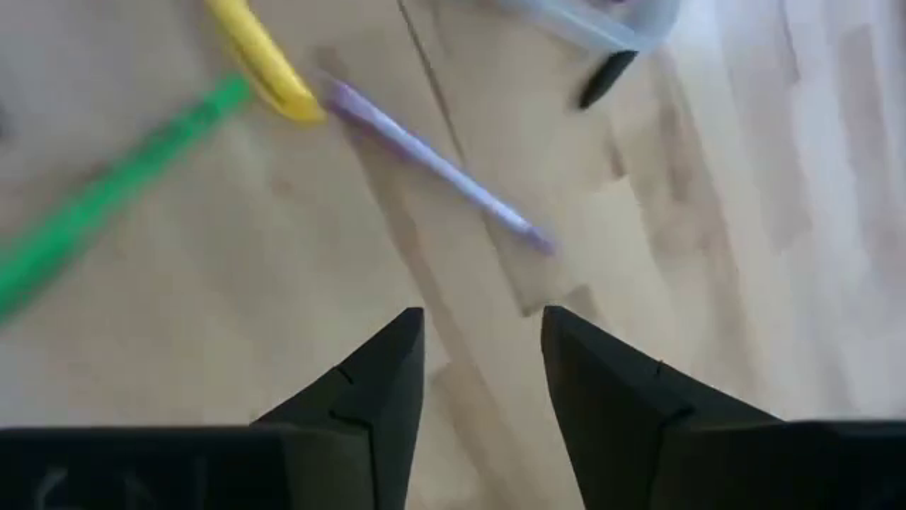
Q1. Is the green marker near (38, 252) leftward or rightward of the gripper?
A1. From what I can see, left.

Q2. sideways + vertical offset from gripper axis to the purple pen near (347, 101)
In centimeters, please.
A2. Go 5.7cm to the left and 4.9cm up.

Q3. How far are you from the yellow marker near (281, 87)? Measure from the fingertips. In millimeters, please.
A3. About 138mm straight-line.

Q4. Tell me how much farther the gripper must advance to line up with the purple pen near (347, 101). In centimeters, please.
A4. 11.6cm in the pointing direction.

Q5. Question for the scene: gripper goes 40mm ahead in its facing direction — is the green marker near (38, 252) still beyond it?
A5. yes

